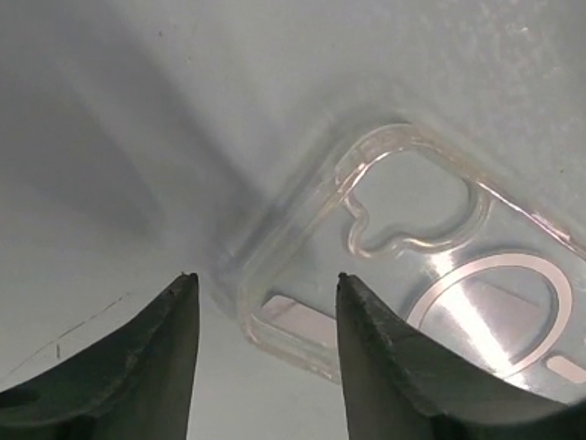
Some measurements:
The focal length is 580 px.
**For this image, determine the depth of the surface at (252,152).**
~14.4 cm

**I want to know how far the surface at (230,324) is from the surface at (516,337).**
~9.1 cm

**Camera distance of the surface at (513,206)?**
~16.1 cm

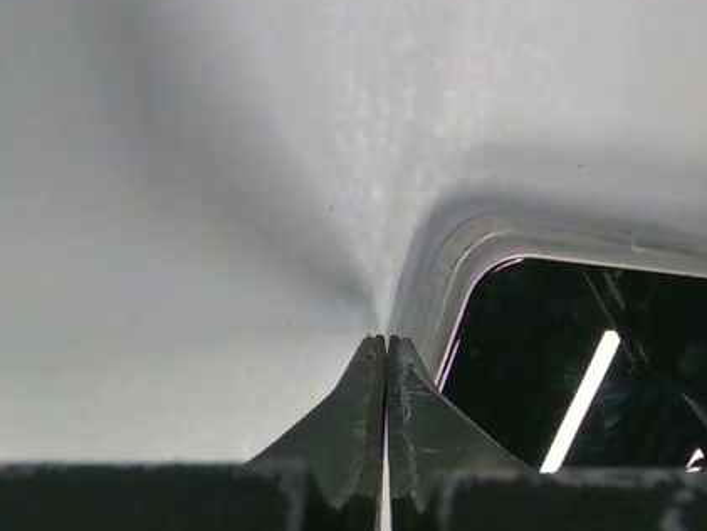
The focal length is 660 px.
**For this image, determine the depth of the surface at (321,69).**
~12.9 cm

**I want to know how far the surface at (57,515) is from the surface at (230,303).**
~11.4 cm

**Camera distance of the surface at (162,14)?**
~11.9 cm

